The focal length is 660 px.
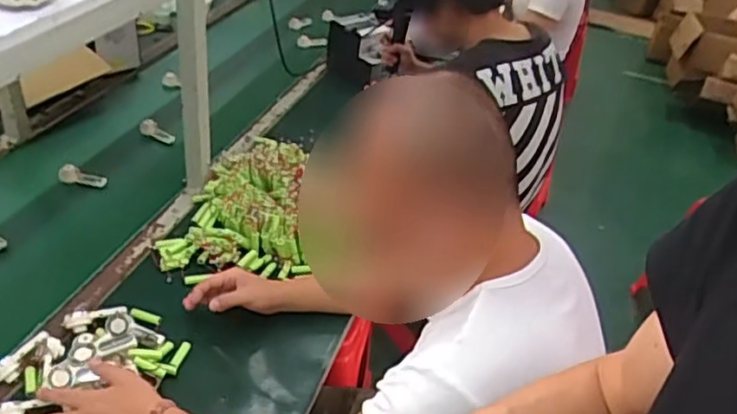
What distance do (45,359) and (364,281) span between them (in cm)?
56.7

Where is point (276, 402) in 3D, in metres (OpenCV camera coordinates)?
(-0.144, 0.305, 1.014)

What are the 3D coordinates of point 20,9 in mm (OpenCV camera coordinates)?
(-467, -262, 926)

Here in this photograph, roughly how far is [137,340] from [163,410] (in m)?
0.174

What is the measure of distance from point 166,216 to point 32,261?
0.258 m

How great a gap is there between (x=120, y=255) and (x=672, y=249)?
1039mm

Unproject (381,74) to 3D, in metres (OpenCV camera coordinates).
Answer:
(0.038, -0.393, 2.058)

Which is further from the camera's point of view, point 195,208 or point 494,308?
point 195,208

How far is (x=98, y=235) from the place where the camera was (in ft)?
4.495

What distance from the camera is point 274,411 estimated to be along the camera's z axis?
3.238ft

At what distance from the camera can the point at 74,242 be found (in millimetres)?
1331

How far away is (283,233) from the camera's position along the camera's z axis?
49.62 inches

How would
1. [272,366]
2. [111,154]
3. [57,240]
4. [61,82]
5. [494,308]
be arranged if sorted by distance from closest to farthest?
[494,308] → [272,366] → [57,240] → [111,154] → [61,82]

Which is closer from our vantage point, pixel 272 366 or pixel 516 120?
pixel 272 366

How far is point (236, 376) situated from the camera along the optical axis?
1.039 meters

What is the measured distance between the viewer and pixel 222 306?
1.069 meters

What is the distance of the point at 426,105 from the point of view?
32.70 inches

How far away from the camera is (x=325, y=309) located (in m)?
1.143

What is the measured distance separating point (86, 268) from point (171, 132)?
0.434 meters

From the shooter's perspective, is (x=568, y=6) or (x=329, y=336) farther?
(x=568, y=6)

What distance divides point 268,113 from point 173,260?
27.00 inches

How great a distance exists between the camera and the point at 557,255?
0.869 metres

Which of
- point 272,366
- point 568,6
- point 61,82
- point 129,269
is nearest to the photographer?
point 272,366
